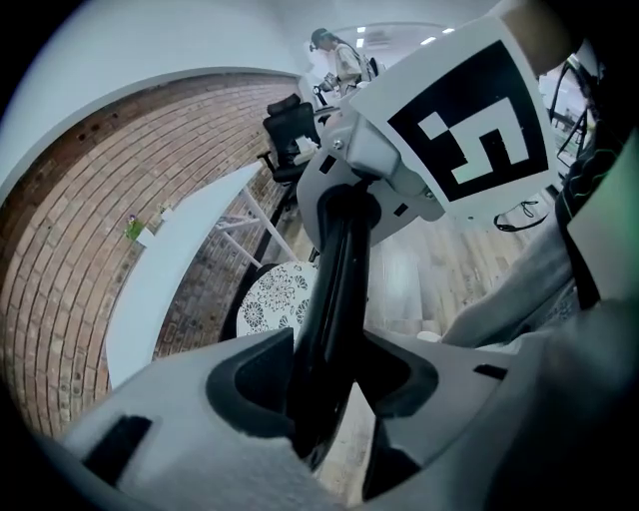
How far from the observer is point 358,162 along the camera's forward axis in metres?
0.068

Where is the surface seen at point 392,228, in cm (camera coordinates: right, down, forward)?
(7.4, -2.6, 14.1)

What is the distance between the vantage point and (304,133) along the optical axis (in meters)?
1.206

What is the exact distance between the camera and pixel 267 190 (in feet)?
4.445

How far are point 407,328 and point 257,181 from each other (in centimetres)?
155.9

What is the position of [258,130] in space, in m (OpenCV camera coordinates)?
(-0.589, -1.193, 1.142)

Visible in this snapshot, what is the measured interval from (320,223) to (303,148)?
4.514ft

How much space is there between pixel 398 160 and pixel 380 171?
11mm

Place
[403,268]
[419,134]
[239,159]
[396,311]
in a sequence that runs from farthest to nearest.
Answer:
[239,159] > [403,268] > [396,311] > [419,134]

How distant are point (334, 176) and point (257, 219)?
24.13 inches

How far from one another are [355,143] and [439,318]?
0.940 metres

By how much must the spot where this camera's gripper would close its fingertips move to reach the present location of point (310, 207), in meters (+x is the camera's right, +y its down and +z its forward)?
(-0.017, -0.099, 0.032)

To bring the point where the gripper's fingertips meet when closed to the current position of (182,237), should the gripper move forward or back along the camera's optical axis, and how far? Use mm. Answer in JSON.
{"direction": "forward", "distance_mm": 199}

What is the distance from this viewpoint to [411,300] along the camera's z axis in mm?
742

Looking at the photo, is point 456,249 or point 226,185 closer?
point 226,185

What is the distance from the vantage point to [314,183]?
0.118 meters

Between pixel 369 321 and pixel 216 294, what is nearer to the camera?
pixel 369 321

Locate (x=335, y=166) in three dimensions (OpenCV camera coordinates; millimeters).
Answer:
(12, -64, 100)

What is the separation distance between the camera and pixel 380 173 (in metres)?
0.069

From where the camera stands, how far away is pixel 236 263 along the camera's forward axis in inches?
40.71

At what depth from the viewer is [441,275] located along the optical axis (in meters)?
0.752

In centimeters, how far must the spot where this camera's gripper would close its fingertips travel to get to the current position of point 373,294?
80.6

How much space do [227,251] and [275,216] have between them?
64.8cm

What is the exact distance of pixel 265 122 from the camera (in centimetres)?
118.2

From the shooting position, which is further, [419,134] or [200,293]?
[200,293]

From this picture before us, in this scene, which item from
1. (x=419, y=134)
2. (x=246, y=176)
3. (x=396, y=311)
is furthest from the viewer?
(x=396, y=311)

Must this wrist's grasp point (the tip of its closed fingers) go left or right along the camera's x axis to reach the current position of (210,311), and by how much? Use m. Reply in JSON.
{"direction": "left", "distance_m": 0.705}
